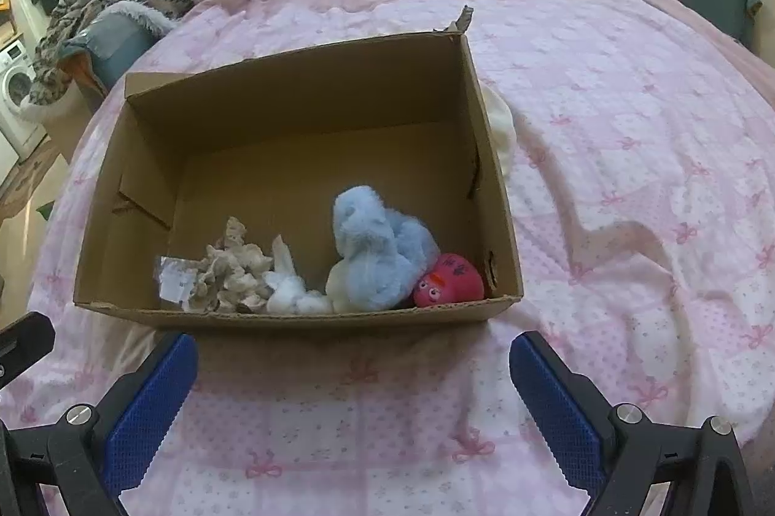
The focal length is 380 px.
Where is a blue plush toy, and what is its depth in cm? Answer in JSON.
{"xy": [389, 249], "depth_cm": 21.2}
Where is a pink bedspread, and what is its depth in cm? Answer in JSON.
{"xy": [682, 219], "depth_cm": 24.7}
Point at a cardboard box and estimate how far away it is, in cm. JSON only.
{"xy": [262, 141], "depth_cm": 34.7}
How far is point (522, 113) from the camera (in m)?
0.384
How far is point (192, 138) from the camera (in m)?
0.333
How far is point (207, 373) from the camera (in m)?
0.252
